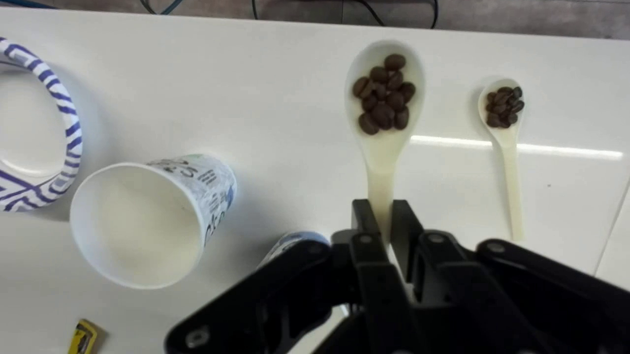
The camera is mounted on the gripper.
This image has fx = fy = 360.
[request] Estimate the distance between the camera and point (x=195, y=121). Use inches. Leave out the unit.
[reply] 12.9
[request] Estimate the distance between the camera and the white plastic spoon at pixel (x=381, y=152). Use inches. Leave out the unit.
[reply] 6.5
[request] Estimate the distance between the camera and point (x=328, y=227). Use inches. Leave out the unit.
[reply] 13.5
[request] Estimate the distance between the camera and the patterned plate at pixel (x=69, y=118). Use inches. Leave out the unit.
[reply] 11.7
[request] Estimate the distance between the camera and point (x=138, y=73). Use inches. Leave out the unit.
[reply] 12.6
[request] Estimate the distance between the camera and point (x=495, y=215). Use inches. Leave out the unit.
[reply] 12.7
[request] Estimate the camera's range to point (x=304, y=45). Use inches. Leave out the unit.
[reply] 11.8
